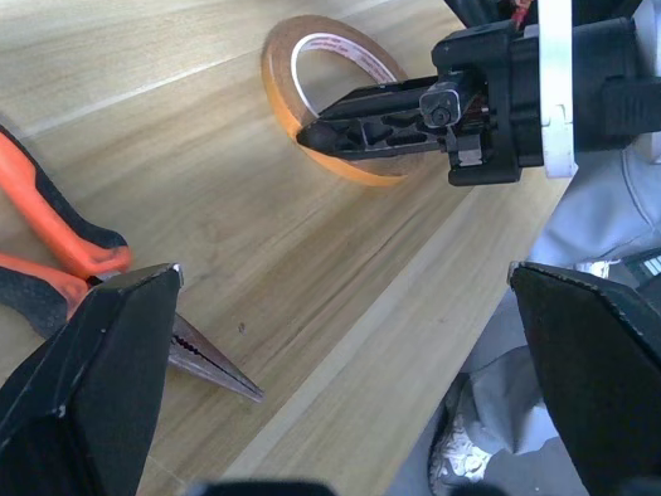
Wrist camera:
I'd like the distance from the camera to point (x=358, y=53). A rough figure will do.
31 cm
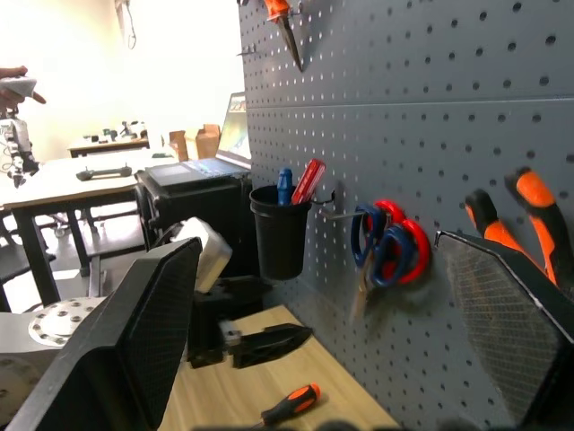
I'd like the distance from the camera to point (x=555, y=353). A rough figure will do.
6 cm
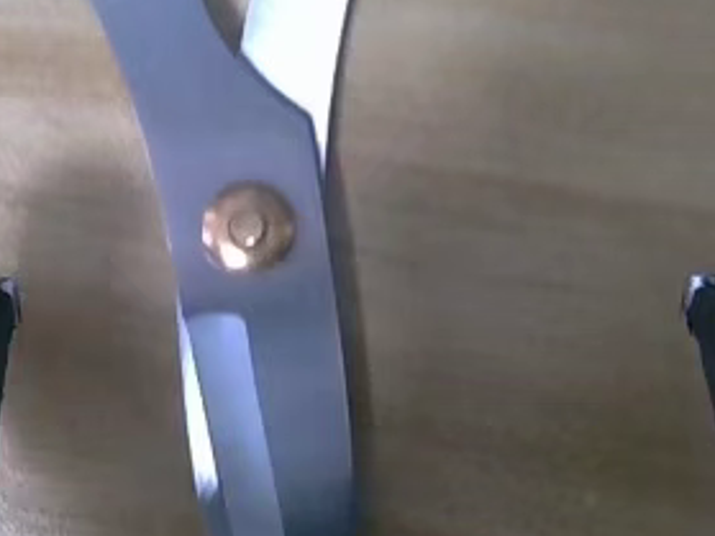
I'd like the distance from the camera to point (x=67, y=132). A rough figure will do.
12 cm
